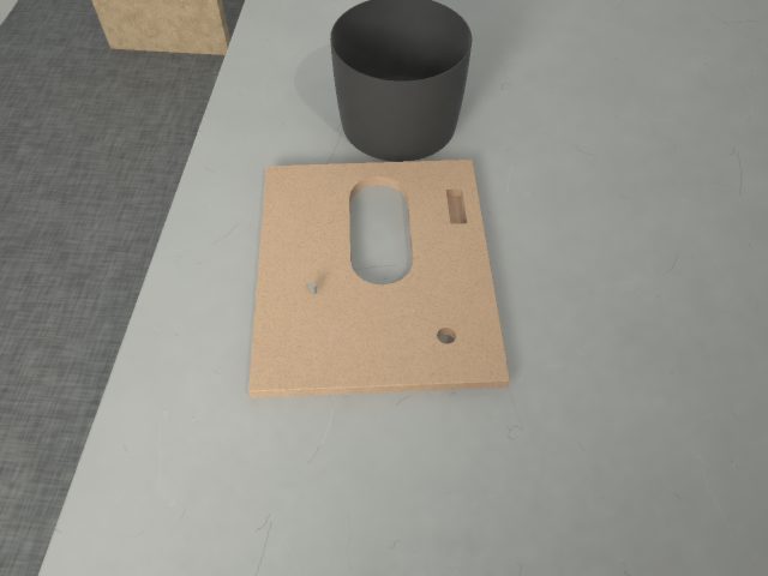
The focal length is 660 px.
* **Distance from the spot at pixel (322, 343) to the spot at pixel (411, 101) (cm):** 18.5
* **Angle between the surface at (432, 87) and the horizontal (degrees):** 90
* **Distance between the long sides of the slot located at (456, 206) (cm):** 1.2
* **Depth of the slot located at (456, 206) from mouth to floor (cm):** 0.8
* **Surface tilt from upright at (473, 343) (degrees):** 90
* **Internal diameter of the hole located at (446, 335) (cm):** 1.2
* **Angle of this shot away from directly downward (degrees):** 35
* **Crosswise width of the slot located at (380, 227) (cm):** 4.3
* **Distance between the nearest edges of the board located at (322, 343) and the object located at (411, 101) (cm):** 0.8
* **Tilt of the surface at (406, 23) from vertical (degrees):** 1
